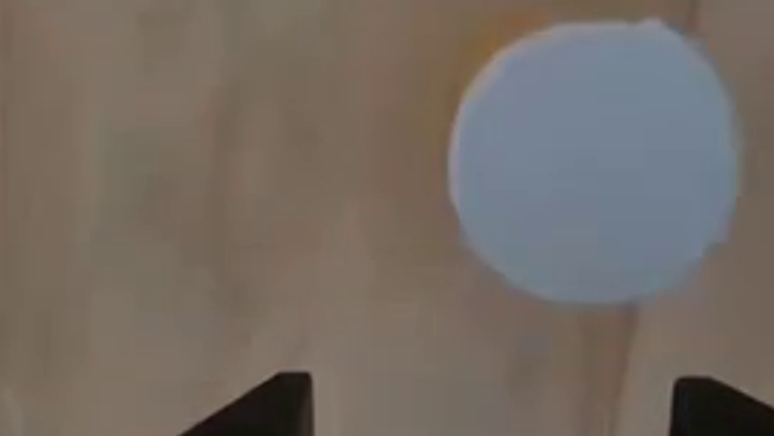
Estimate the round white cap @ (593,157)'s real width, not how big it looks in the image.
Best guess: 1.1 in.

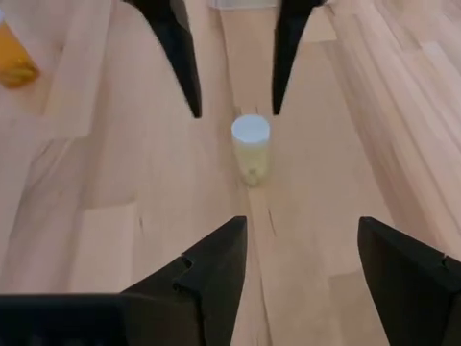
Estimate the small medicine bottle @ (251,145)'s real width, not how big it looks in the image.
Best guess: 1.0 in.

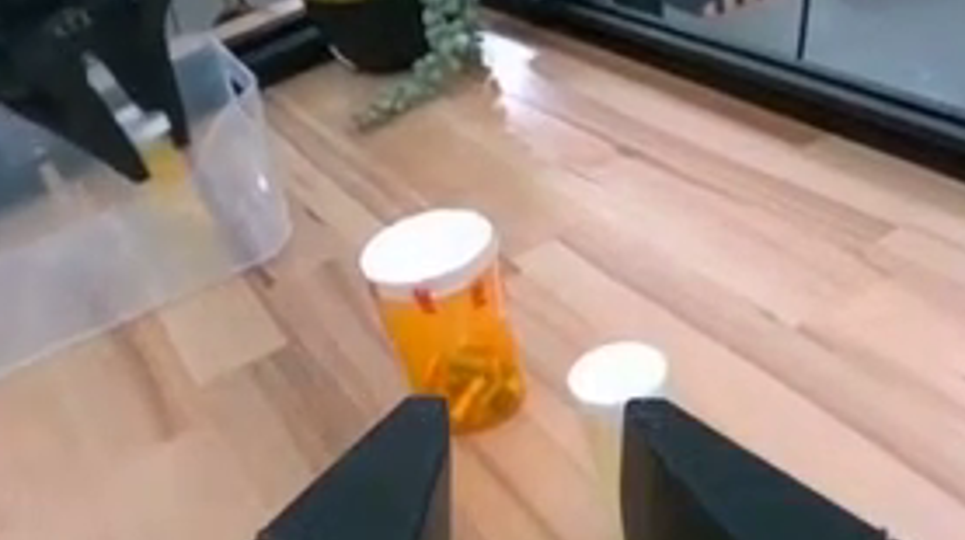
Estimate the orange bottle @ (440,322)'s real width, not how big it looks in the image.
Best guess: 1.6 in.

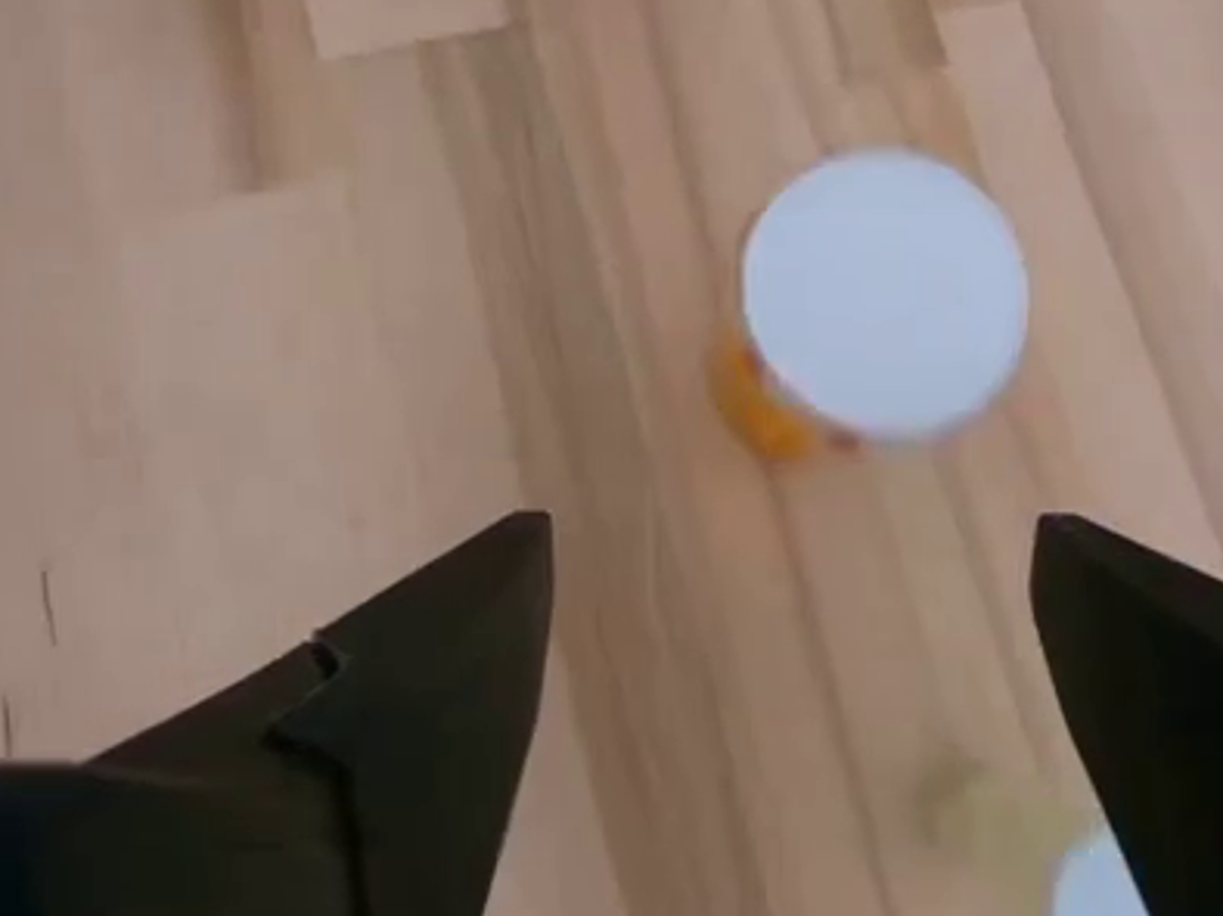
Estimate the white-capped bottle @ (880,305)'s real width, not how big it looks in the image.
Best guess: 1.8 in.

